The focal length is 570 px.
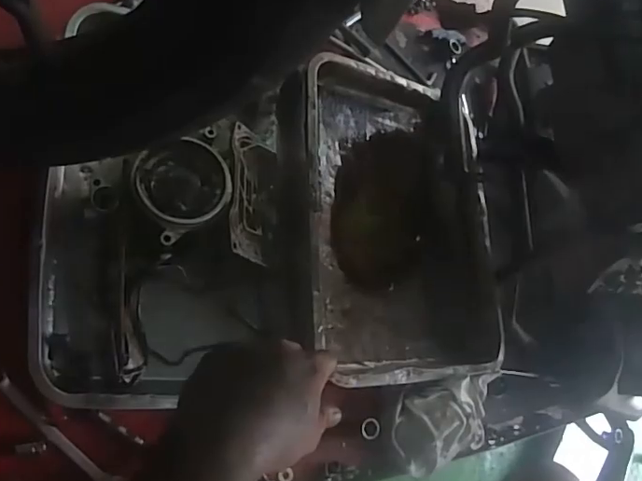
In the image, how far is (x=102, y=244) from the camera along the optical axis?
492 millimetres

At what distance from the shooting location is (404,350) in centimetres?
68.4

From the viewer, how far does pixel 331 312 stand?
2.088ft

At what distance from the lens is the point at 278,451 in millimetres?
312

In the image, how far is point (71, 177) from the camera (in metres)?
0.509

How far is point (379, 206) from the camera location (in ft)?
2.391

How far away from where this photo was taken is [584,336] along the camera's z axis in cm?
80.8

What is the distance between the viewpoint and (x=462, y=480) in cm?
90.5

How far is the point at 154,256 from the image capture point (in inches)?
20.86
